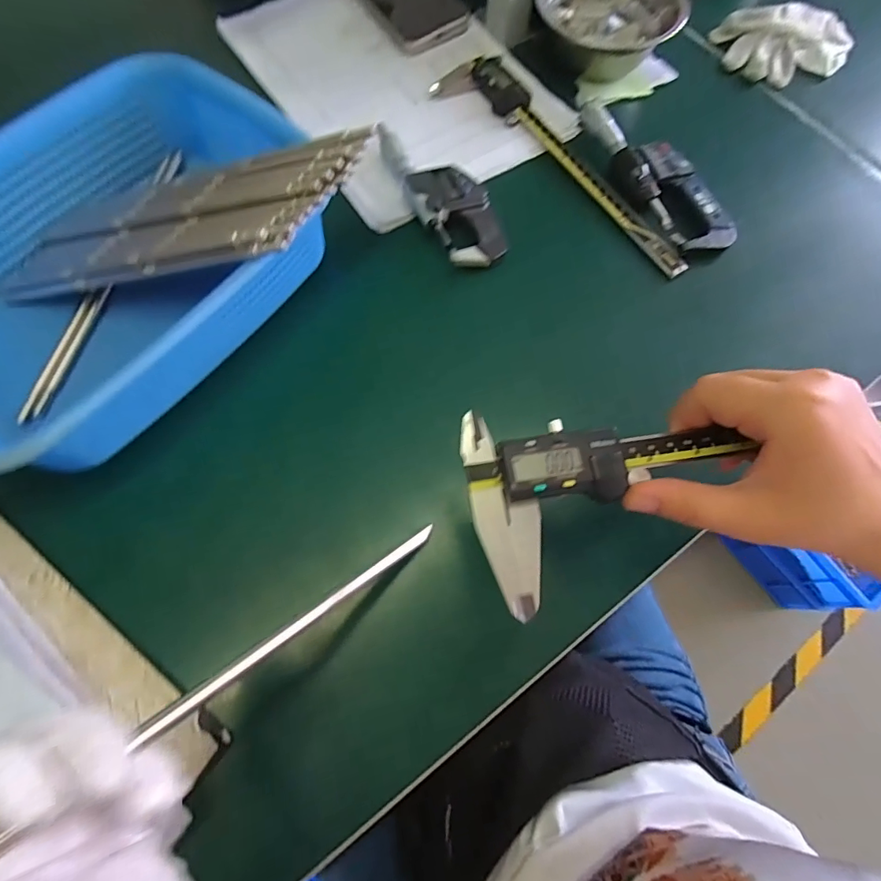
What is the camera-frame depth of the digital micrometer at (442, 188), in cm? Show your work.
Edge pixels: (378, 124), (487, 268)
Physical span across the view ≈ 14.5 cm
Apparent span = sqrt((487 - 378)^2 + (268 - 124)^2) = 181 px
Focal length ≈ 480 px
Depth = focal length * physical span / apparent span = 480 * 14.5 / 181 = 38.5 cm
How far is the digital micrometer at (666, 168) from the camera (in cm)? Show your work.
Edge pixels: (580, 106), (731, 246)
Physical span across the view ≈ 16.8 cm
Apparent span = sqrt((731 - 580)^2 + (246 - 106)^2) = 206 px
Depth = focal length * physical span / apparent span = 480 * 16.8 / 206 = 39.1 cm
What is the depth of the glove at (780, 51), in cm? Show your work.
Edge pixels: (721, 57), (854, 40)
Physical span across the view ≈ 12.6 cm
Apparent span = sqrt((854 - 721)^2 + (57 - 40)^2) = 134 px
Depth = focal length * physical span / apparent span = 480 * 12.6 / 134 = 45.1 cm
